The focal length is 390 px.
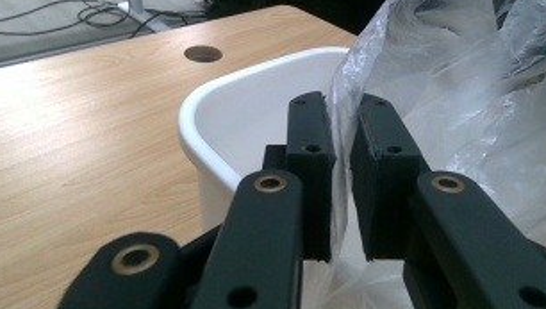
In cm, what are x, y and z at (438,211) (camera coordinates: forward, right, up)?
(6.5, 2.8, -1.0)

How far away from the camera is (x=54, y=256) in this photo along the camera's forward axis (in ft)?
0.91

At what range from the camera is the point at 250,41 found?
1.845 ft

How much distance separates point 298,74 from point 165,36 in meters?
0.40

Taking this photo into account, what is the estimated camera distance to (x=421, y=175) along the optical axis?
2.96 inches

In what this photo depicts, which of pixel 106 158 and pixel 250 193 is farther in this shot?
pixel 106 158

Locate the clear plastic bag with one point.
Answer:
[509, 102]

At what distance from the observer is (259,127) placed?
0.20m

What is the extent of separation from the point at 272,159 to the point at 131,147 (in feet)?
0.98

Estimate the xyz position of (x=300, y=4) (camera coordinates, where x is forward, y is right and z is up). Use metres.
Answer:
(1.635, 0.120, 0.645)

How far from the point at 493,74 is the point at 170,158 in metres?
0.28

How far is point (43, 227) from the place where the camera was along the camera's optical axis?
29.3cm

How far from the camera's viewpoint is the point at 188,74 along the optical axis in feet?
1.56

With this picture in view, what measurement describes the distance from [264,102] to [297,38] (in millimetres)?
427

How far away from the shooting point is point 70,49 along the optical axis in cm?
169.9

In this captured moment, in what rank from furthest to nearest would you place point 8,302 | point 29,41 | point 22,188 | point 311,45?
point 29,41 → point 311,45 → point 22,188 → point 8,302

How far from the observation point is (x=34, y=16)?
1.88m

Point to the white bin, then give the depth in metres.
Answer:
[231, 113], 0.177 metres
